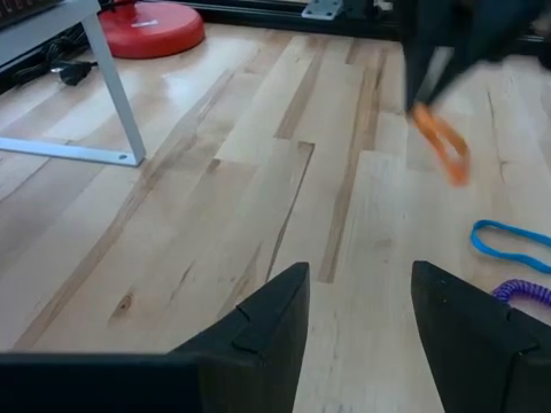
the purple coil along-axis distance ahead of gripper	12.0 centimeters
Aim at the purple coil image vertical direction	down
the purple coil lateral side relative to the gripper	right
